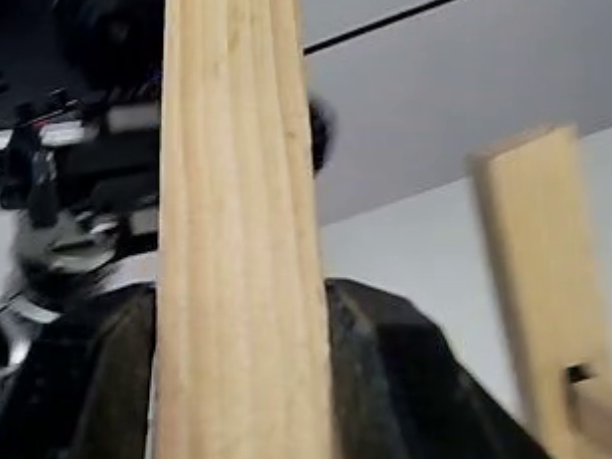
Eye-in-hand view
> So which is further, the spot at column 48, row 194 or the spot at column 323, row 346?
the spot at column 48, row 194
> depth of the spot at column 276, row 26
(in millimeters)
122 millimeters
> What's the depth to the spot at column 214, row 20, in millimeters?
123 millimeters
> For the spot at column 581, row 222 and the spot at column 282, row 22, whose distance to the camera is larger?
the spot at column 581, row 222
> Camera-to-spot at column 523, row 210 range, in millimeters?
226 millimeters
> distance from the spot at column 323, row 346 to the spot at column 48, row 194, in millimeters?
142 millimeters
